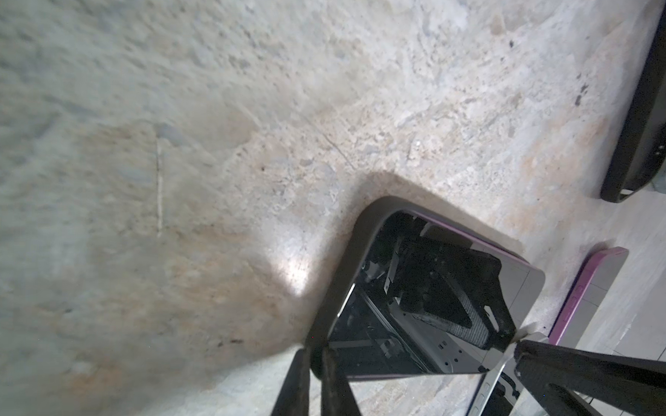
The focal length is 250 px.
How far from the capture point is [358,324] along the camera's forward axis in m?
0.10

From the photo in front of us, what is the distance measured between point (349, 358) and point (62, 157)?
109mm

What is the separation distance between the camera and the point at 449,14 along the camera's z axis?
3.60 inches

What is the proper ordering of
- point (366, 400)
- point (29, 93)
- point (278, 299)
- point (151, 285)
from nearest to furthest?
point (29, 93) → point (151, 285) → point (278, 299) → point (366, 400)

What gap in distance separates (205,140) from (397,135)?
6.5 cm

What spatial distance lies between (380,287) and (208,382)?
0.231 feet

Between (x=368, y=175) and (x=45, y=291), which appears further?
(x=368, y=175)

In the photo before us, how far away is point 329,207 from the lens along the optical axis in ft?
0.29

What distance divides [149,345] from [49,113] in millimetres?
61

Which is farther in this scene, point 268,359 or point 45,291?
point 268,359

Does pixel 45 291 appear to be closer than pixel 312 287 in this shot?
Yes

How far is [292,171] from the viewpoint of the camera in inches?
3.07

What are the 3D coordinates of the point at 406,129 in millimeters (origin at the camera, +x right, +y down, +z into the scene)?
(27, -27, 97)

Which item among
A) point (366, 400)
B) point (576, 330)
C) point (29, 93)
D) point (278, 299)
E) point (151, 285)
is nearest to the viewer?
point (29, 93)

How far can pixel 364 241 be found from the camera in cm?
9.4

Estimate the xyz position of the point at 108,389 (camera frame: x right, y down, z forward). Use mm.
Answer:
(-66, 50, 68)

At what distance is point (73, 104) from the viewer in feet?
0.16

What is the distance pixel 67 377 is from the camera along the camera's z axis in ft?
0.20

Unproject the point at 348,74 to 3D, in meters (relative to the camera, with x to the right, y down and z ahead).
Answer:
(0.004, -0.038, 0.078)

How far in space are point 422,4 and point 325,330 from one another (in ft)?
0.36

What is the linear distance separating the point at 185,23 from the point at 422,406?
0.752 feet

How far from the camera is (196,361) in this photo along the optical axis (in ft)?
0.26

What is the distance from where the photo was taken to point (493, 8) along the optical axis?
0.10 meters
